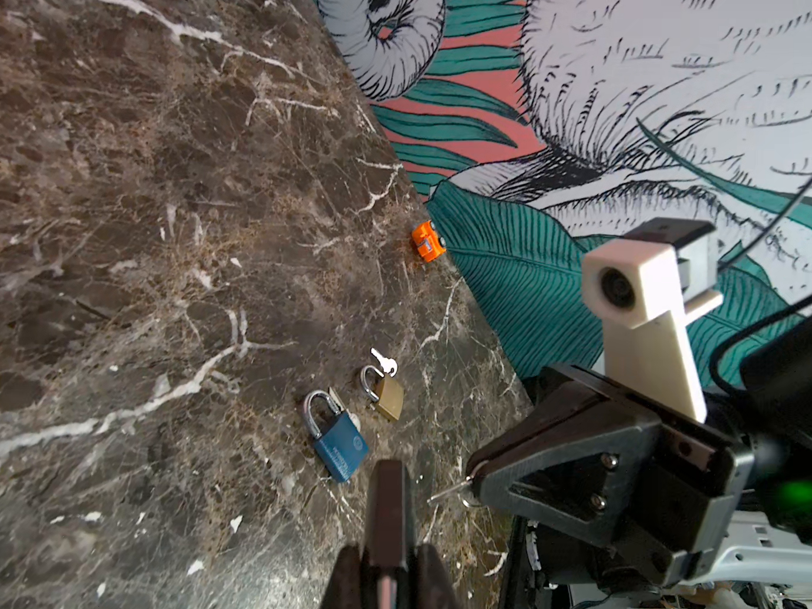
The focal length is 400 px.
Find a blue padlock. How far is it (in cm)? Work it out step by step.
Pixel: (342, 446)
Edge pixels: (309, 392), (354, 470)
Size in the image = sqrt((354 - 309)**2 + (470 - 392)**2) = 90 px
Physical size ~ 6.4 cm
Depth = focal length * physical size / size in the image = 400 * 6.4 / 90 = 28.4 cm
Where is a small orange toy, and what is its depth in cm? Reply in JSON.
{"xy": [424, 238], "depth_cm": 49.7}
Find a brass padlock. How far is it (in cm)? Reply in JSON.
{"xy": [384, 394], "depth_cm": 35.1}
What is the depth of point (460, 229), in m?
0.659
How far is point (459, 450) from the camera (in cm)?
43.0
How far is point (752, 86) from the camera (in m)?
0.451
